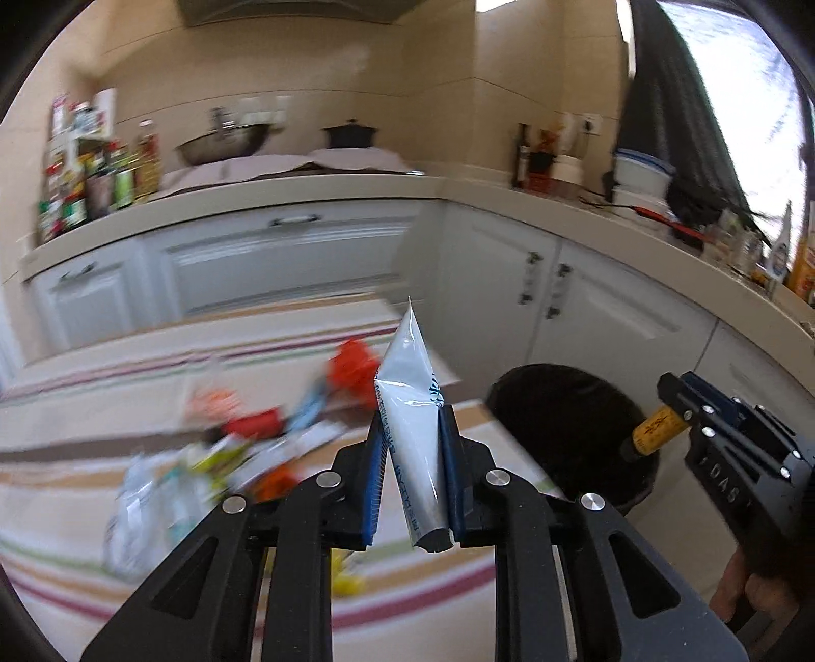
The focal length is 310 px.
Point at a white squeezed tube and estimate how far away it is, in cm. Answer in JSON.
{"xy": [406, 385], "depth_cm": 12.0}
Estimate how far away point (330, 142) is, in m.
0.842
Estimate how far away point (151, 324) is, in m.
0.586
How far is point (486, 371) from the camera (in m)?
0.835
